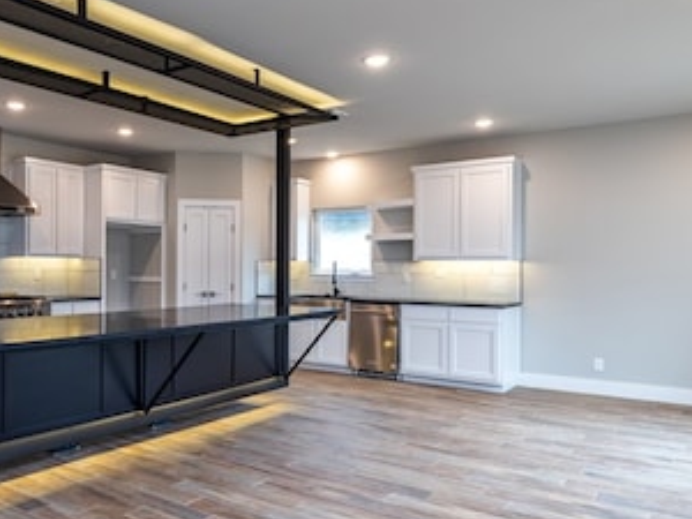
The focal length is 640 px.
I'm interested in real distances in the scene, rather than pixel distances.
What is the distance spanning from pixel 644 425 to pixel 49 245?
18.4ft

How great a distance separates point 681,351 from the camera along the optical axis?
255 inches

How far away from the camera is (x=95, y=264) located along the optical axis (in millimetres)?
6870

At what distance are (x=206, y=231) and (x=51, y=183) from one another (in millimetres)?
1905

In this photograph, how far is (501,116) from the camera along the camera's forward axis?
6.34 m

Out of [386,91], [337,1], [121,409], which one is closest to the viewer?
[337,1]

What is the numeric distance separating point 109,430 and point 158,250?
3.71 m

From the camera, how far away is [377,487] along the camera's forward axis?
366 cm

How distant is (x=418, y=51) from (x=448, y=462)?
2643 mm

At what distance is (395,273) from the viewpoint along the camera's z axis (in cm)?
784

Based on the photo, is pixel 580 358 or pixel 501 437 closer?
pixel 501 437

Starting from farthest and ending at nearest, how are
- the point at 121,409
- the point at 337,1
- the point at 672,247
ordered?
the point at 672,247 > the point at 121,409 > the point at 337,1

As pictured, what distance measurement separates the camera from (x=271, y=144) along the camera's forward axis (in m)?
7.35

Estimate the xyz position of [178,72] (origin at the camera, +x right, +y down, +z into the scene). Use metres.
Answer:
(-1.14, -1.25, 4.19)

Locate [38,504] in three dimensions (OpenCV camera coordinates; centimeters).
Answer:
(-158, 126, 302)

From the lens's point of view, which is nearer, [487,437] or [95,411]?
[95,411]

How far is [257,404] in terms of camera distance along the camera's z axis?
5546 millimetres

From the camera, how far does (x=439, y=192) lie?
23.5 ft

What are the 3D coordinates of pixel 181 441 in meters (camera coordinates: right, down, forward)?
(-1.17, 1.28, 4.30)

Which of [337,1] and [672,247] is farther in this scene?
[672,247]

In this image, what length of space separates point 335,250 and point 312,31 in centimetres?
454

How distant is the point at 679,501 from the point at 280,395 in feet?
10.6

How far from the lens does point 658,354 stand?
21.5 ft
